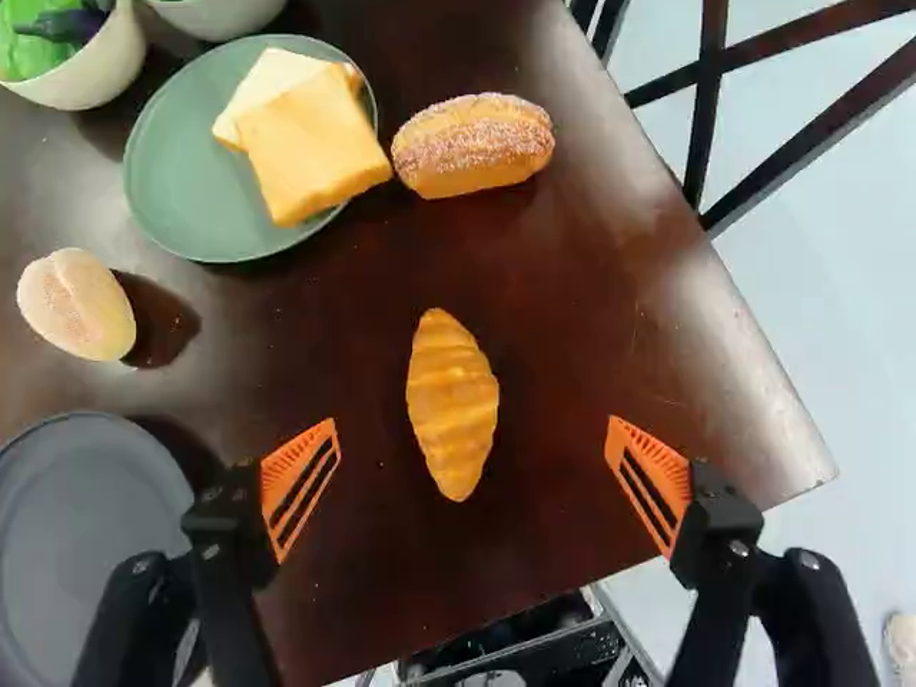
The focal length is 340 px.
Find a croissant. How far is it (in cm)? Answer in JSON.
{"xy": [452, 404], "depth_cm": 23.3}
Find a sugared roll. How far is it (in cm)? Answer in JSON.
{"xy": [474, 143], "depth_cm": 26.2}
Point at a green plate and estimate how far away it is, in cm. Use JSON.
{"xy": [186, 172], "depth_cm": 32.4}
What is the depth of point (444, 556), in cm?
25.3
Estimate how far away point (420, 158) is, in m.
0.27
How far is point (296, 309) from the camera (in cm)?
30.1
